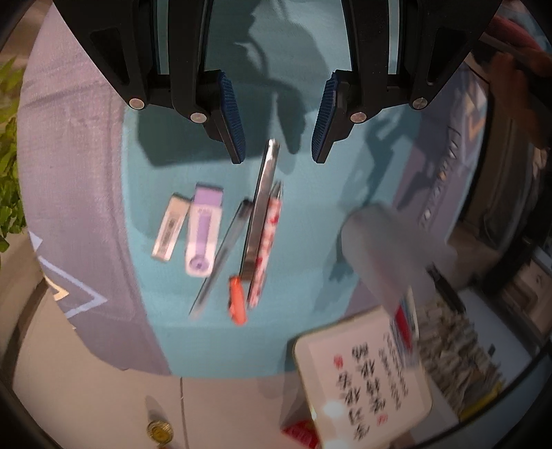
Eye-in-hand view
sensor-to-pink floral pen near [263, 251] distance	17.8cm
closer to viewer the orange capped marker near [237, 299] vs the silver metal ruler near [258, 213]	the silver metal ruler
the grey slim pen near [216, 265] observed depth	17.9cm
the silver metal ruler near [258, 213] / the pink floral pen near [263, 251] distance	3.5cm
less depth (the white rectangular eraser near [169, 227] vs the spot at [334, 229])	the white rectangular eraser near [169, 227]
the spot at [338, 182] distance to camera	17.5cm
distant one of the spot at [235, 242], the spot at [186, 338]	the spot at [186, 338]
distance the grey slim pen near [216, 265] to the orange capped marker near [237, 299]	4.4cm
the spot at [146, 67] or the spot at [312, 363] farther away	the spot at [312, 363]
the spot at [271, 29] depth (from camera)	10.8cm
